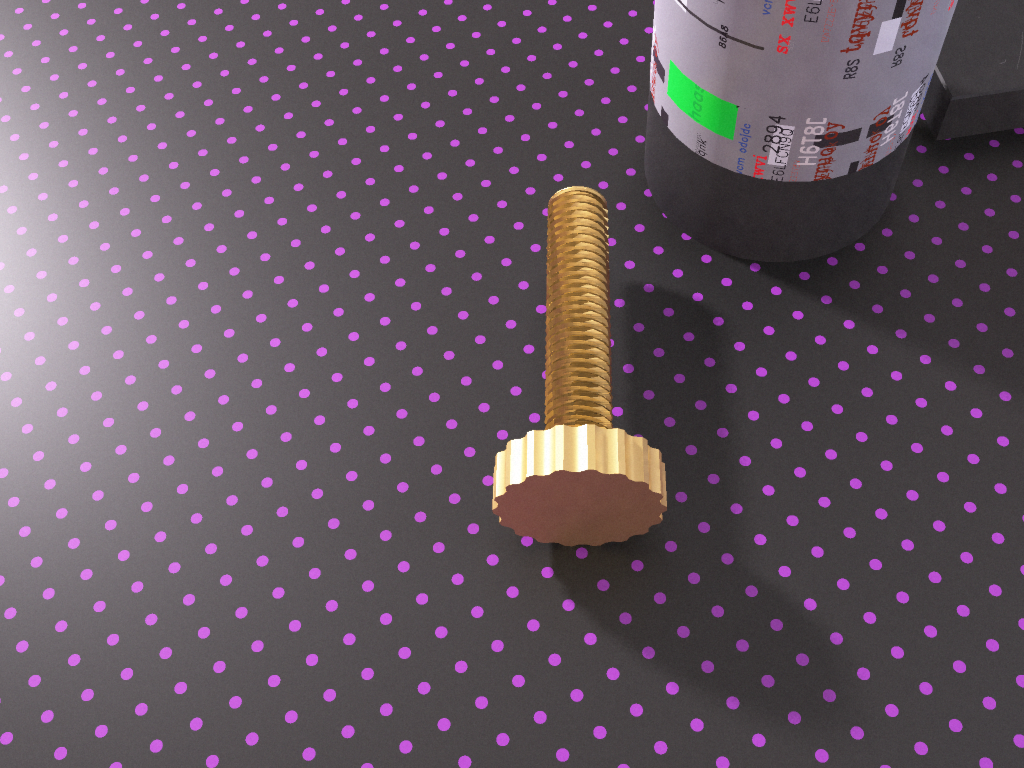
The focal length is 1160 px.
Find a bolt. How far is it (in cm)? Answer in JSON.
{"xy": [587, 461], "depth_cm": 30.2}
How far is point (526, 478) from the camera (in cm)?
30.6
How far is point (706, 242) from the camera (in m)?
0.397
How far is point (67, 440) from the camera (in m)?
0.369
